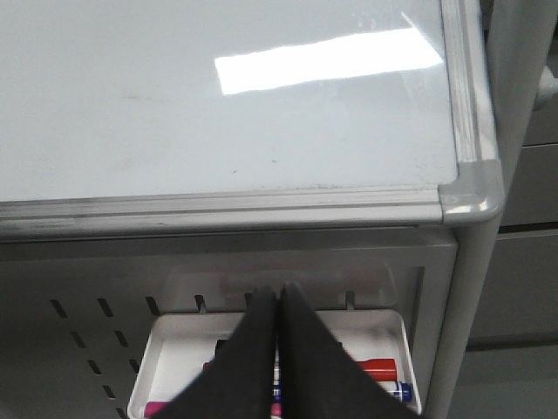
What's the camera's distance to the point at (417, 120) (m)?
about 0.241 meters
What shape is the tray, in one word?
Rectangular
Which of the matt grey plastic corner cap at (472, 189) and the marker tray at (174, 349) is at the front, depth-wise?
the matt grey plastic corner cap
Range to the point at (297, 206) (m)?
about 0.230 meters
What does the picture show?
A dark, blurry gripper is in front of a white tray holding a few colourful cylindrical items, below a glossy white board with a grey frame.
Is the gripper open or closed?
Closed or nearly closed
